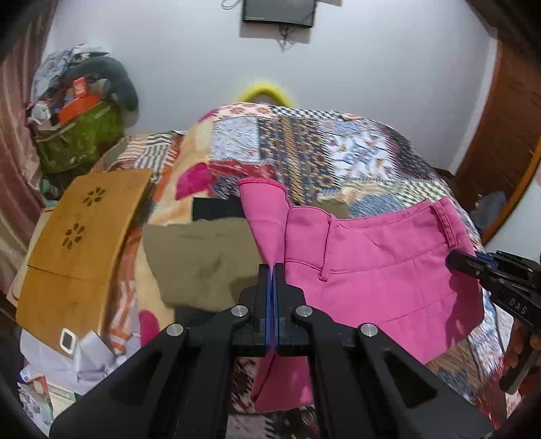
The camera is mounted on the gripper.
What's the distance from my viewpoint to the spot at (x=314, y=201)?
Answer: ~45.7 cm
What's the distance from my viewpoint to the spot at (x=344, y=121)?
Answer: ~59.8 cm
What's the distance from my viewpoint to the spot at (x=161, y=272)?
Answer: ~24.5 cm
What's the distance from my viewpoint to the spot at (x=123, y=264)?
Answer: ~32.7 cm
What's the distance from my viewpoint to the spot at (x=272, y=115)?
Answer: ~54.8 cm
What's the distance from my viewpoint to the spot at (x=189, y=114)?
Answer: ~116.7 cm
